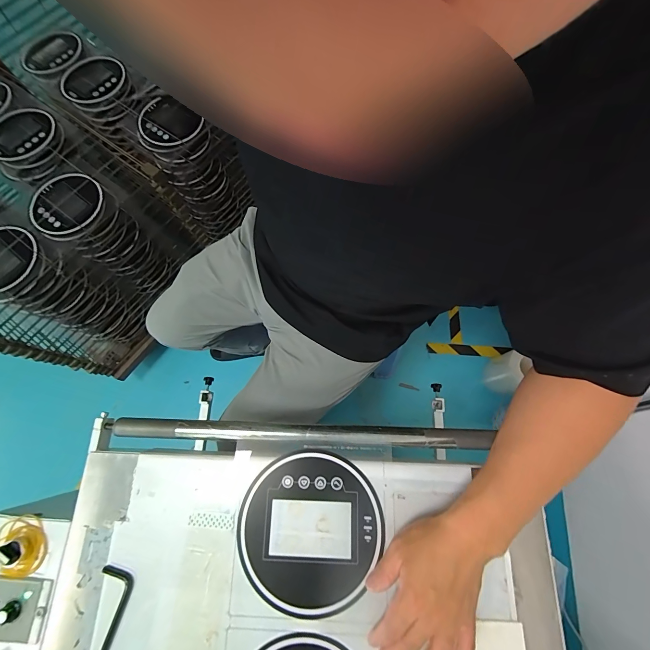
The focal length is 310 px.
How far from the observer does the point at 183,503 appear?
14.78 inches

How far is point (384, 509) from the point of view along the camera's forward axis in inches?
14.63

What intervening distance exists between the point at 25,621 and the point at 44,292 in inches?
23.75

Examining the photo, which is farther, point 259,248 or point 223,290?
point 223,290

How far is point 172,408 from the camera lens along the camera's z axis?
1068mm

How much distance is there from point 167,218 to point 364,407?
817 millimetres

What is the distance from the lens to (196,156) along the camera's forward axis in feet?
2.615

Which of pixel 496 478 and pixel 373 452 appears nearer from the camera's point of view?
pixel 496 478

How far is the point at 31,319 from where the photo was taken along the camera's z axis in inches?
26.81

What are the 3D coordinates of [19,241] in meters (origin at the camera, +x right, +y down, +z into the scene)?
(-0.660, -0.181, 0.664)

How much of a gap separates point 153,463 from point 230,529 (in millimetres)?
126

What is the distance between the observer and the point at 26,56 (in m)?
0.849

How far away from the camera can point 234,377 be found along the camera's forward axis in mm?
1139

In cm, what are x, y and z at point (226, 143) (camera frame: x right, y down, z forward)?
(-27.1, -49.5, 84.7)

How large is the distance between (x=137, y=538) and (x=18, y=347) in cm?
58.9

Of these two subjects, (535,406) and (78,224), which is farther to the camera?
(78,224)

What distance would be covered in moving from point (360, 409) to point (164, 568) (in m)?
0.749

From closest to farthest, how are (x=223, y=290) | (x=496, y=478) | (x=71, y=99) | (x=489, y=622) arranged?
(x=496, y=478), (x=489, y=622), (x=223, y=290), (x=71, y=99)

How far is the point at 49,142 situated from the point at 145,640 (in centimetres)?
100.2

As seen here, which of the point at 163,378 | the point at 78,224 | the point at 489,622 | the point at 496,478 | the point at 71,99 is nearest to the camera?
the point at 496,478

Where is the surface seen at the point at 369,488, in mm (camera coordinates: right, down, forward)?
(53, 197, 377)

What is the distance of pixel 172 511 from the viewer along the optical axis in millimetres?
373

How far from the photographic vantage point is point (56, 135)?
76.6cm
